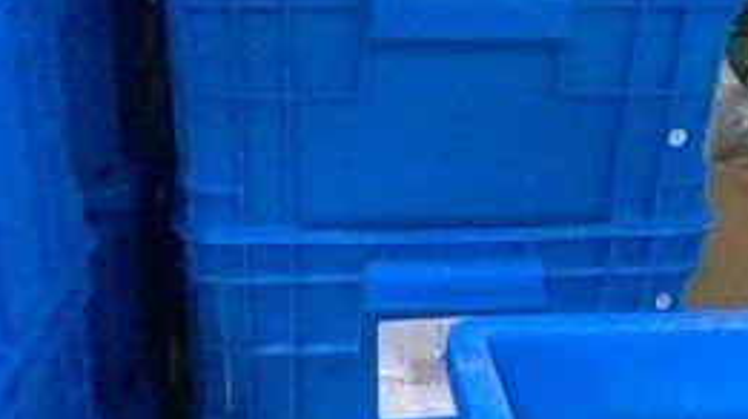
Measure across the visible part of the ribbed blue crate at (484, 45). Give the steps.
Real size ≈ 29.5 cm
Opposite edges: (171, 30), (720, 57)
Apparent size = √((720 - 171)² + (57 - 30)²) = 550 px
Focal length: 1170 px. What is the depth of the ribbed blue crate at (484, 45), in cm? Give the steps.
Depth = focal length · real size / apparent size = 1170 · 29.5 / 550 = 62.8 cm
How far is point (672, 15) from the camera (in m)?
0.62
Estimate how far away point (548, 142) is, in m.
0.65
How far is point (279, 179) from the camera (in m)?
0.64
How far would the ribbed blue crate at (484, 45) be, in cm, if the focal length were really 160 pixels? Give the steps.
Depth = focal length · real size / apparent size = 160 · 29.5 / 550 = 8.6 cm
